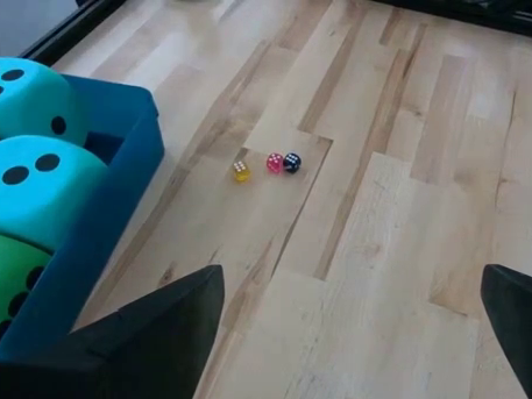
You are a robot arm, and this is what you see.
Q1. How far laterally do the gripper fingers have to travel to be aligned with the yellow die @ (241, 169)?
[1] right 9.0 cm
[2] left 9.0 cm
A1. [2] left 9.0 cm

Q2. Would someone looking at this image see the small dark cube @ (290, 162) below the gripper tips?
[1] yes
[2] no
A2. [2] no

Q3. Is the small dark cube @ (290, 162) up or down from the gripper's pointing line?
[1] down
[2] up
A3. [1] down

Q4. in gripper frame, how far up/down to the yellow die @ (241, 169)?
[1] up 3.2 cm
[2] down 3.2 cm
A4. [2] down 3.2 cm

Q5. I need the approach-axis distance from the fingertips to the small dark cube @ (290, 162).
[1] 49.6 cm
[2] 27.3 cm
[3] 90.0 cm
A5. [2] 27.3 cm

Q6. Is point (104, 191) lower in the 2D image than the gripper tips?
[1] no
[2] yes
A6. [1] no

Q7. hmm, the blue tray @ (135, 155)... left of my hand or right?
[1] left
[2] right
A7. [1] left

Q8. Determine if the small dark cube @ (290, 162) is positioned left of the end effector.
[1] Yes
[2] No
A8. [1] Yes

